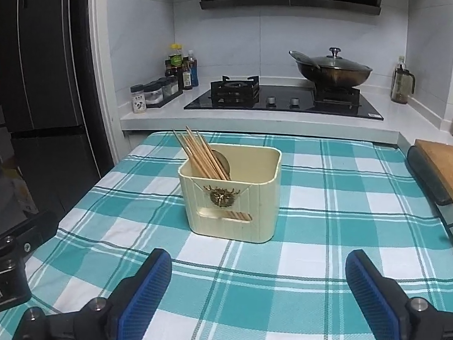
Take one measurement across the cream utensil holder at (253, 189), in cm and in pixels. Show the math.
True span ≈ 17.7 cm
Edges: (225, 238), (231, 144)
Span in the image = √((231 - 225)² + (238 - 144)²) = 94 px
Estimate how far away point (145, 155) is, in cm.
73.6
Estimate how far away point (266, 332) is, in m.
0.294
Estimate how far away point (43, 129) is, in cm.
91.2
